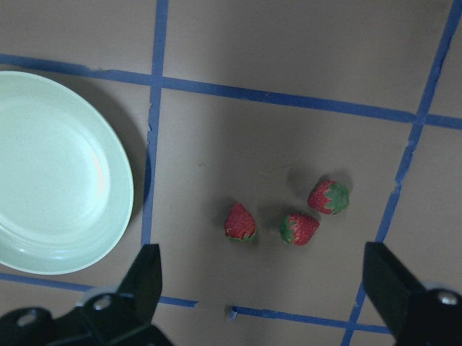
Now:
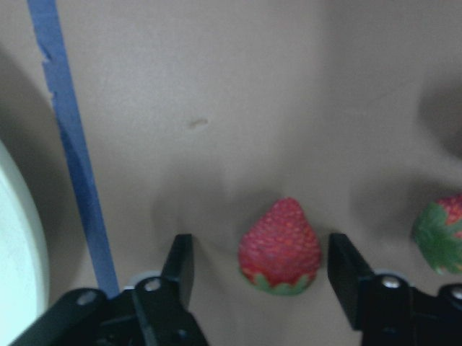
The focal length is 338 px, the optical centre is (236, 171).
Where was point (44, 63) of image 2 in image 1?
[148, 131]
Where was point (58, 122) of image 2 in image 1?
[146, 153]
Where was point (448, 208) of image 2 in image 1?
[291, 217]
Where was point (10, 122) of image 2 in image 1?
[127, 149]
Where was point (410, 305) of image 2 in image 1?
on the gripper
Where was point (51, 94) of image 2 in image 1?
[147, 142]
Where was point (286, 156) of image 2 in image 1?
[234, 184]
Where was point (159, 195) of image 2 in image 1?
[179, 190]
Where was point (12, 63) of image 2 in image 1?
[136, 128]
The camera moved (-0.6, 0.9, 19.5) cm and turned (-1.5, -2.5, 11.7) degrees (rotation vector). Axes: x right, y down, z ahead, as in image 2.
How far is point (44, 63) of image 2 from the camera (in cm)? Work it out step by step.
Same point in image 1: (148, 131)
Lens distortion: small
Without the rotation = (148, 131) rotated by (1.5, 2.5, -11.7) degrees = (156, 140)
Disparity in x = 156 - 44 = 112 px
Pixels from centre = 156 - 236 = -80 px
Depth = (focal length × move right - pixels from centre × move ahead) / disparity = (338 × (-0.6) - (-80) × 19.5) / 112 = (-202.8 - (-1560)) / 112 = 1357.2 / 112 = 12.1 cm
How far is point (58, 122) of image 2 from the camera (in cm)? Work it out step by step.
Same point in image 1: (146, 153)
Lens distortion: small
Without the rotation = (146, 153) rotated by (1.5, 2.5, -11.7) degrees = (159, 161)
Disparity in x = 159 - 58 = 101 px
Pixels from centre = 159 - 236 = -77 px
Depth = (focal length × move right - pixels from centre × move ahead) / disparity = (338 × (-0.6) - (-77) × 19.5) / 101 = (-202.8 - (-1501.5)) / 101 = 1298.7 / 101 = 12.9 cm
